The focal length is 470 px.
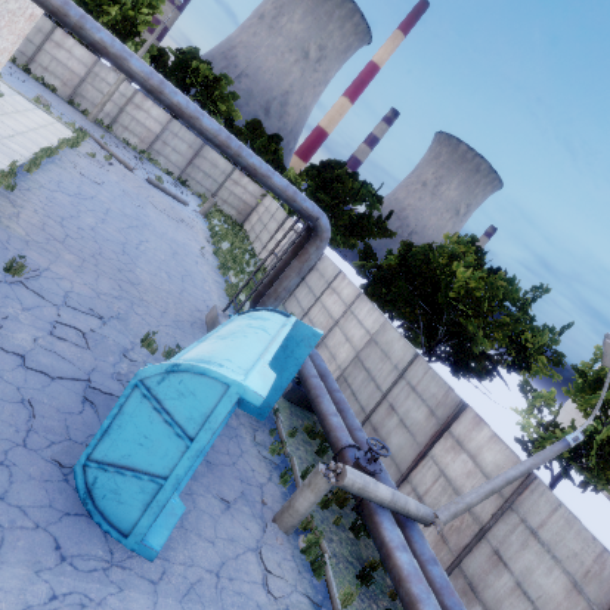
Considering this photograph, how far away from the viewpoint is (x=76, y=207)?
697 inches

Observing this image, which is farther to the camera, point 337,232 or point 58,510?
point 337,232

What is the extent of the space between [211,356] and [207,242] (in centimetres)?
2057

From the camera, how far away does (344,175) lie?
111 feet

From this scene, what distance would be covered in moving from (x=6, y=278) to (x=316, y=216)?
26.1 feet

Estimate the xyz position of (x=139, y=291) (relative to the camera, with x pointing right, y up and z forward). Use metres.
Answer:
(-4.83, 0.43, 15.05)

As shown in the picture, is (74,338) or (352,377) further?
(352,377)

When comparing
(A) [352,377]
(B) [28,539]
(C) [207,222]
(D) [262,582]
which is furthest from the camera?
(C) [207,222]

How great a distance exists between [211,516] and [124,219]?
14924 mm

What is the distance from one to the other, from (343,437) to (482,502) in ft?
12.4

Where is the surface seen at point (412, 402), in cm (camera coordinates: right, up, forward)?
(350, -309, 1483)

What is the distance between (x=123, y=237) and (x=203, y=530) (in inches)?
507

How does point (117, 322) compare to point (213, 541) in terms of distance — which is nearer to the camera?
point (213, 541)

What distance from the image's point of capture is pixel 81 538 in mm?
6773

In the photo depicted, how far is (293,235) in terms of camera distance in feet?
103

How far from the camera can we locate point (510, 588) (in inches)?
389

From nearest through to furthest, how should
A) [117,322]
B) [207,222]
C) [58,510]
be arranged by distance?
[58,510], [117,322], [207,222]

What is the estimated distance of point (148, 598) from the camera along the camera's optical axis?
6.60 meters

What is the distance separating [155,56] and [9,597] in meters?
43.7

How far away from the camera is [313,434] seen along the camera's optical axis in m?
14.0

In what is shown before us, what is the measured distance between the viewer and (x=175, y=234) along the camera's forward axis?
24025mm

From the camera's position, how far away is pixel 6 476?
22.6 ft

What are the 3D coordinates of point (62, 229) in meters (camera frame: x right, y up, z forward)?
(-7.08, 2.29, 15.22)
